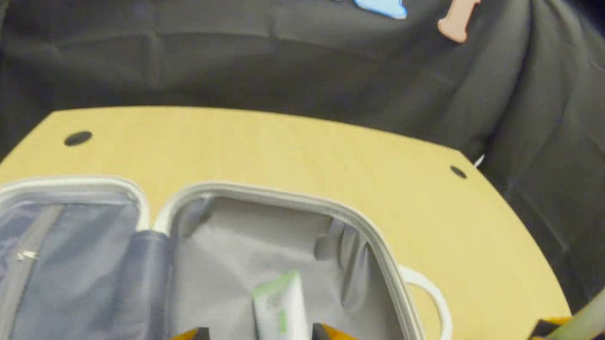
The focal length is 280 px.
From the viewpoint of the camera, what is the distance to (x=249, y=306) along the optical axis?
0.218 m

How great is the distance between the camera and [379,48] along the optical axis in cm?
82.8

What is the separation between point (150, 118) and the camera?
54.4 cm

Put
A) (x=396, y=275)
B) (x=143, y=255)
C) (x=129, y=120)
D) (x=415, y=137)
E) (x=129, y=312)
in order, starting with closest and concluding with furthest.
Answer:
(x=129, y=312) → (x=143, y=255) → (x=396, y=275) → (x=129, y=120) → (x=415, y=137)

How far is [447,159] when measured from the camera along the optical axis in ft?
2.611

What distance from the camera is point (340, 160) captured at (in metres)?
0.571

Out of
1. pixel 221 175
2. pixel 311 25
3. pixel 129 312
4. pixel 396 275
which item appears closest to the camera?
pixel 129 312

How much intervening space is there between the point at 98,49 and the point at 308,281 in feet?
3.077

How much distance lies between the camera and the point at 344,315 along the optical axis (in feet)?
0.784

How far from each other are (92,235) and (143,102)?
0.705 meters

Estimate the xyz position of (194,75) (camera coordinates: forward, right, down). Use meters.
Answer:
(0.766, -0.316, -0.348)

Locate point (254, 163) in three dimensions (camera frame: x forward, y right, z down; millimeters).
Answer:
(474, -82, -13)

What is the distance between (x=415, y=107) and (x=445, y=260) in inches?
28.41

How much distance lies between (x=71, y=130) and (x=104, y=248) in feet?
1.444

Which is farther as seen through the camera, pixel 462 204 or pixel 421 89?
pixel 421 89

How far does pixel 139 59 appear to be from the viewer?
68.8 centimetres

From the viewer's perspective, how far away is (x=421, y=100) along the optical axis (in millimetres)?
924

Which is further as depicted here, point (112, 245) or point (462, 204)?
point (462, 204)

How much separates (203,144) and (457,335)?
547 mm

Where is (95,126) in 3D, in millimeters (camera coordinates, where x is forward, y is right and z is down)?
(474, -439, -132)

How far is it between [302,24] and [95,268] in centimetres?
86.2

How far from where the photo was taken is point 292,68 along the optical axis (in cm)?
82.4

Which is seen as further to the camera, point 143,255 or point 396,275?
point 396,275
